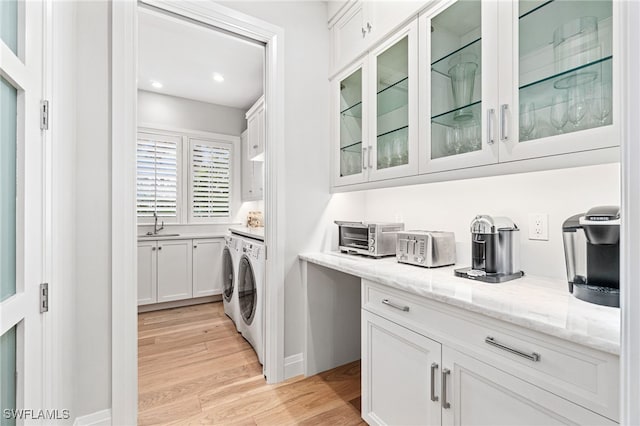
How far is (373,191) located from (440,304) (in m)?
1.37

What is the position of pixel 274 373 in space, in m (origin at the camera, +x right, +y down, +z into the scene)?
(-0.31, 1.10, 2.03)

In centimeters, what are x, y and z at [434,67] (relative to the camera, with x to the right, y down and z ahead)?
(60, -76, 155)

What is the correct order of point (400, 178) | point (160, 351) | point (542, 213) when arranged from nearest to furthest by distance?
point (542, 213) < point (400, 178) < point (160, 351)

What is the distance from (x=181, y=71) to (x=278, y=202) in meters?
2.38

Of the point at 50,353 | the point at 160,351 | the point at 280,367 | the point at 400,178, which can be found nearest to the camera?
the point at 50,353

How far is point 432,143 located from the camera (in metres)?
1.57

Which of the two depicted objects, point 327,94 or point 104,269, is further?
point 327,94

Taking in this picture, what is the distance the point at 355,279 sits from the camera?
2.31m

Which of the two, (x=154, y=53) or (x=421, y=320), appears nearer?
(x=421, y=320)

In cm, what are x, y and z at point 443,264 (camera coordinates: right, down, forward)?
(69, 29, 164)

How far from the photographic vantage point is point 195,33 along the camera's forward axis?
267 centimetres

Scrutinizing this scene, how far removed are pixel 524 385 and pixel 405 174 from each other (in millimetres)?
1096

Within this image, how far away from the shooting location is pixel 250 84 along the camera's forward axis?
3693 millimetres

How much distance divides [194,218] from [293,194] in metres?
2.54

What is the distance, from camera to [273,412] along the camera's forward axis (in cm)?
173

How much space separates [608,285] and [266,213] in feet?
5.70

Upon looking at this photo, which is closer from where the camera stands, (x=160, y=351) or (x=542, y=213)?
(x=542, y=213)

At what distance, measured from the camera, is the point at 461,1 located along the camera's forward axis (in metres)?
1.41

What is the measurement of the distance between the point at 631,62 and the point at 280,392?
2.16 m

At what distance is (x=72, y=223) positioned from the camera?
4.61 feet

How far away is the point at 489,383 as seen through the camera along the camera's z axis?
1010 millimetres

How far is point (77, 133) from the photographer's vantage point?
1.47 metres
